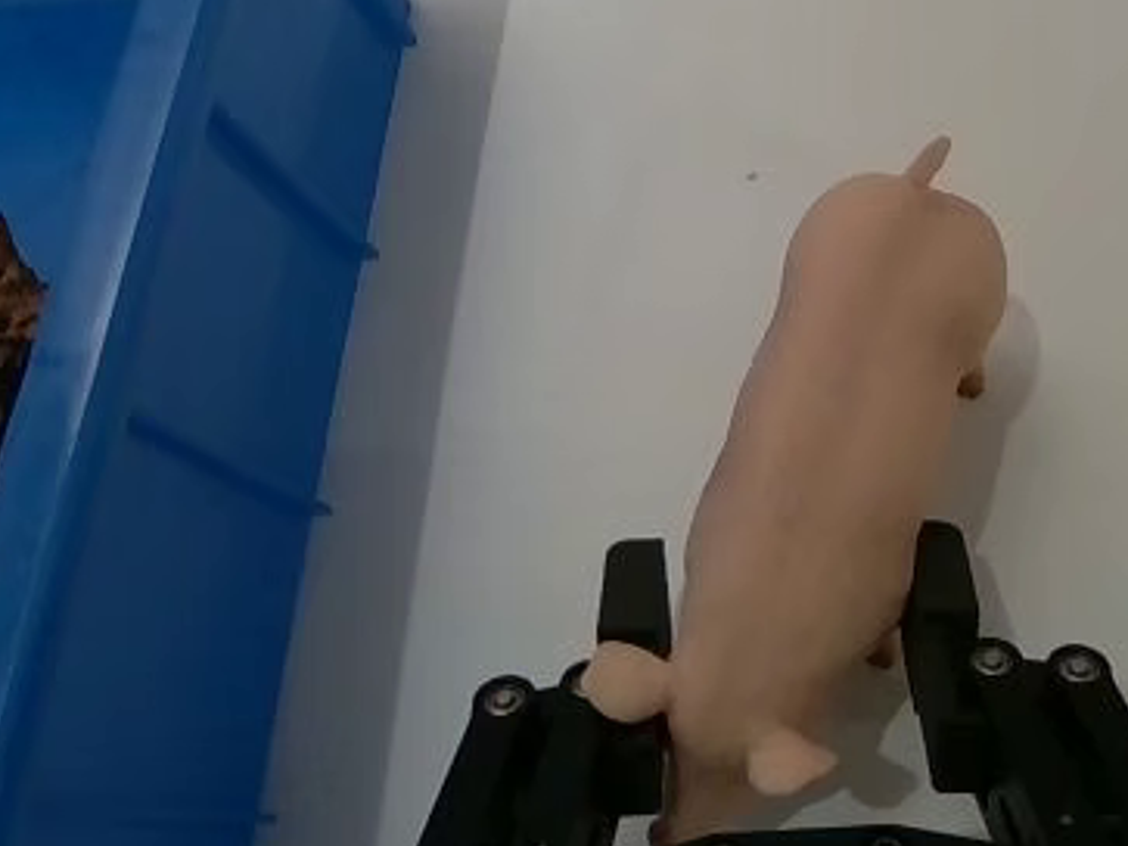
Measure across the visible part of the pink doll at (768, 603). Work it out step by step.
True size ≈ 9.1 cm
Edge pixels: (662, 827), (961, 198)
Size in pixels = √((961 − 662)² + (827 − 198)²) = 696 px
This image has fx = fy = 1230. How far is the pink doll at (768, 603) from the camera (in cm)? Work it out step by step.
Distance from the camera = focal length × true size / size in pixels = 1230 × 9.1 / 696 = 16.1 cm
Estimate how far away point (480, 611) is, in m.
0.198
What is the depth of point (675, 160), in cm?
22.8
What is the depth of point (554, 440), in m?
0.208
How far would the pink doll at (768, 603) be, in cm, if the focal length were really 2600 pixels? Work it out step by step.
Distance from the camera = focal length × true size / size in pixels = 2600 × 9.1 / 696 = 34.0 cm
